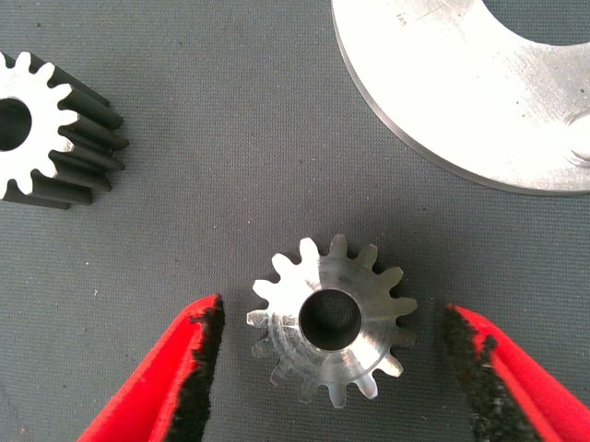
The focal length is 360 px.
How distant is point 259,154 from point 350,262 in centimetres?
4.7

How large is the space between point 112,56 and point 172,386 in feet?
0.364

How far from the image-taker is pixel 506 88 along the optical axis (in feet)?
0.340

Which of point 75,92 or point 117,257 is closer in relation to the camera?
point 75,92

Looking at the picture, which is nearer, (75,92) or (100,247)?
(75,92)

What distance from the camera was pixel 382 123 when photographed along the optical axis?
11.3 centimetres

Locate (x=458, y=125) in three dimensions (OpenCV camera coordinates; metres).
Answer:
(0.046, -0.029, 0.104)

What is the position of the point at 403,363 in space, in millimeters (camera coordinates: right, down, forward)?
(31, 42, 107)

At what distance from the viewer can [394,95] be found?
0.106 m

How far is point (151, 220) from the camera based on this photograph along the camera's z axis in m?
0.116

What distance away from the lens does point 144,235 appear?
0.116m

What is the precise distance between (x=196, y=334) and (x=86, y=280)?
0.194ft

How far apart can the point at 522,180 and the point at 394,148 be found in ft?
0.123

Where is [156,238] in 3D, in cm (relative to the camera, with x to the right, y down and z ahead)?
(-4.7, 0.5, 11.6)

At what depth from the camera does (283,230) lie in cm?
11.3

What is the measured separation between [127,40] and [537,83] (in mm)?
131

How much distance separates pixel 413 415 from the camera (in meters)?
0.106

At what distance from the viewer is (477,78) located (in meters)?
0.104

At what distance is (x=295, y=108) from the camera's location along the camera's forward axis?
11.6 cm

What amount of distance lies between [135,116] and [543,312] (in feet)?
0.469
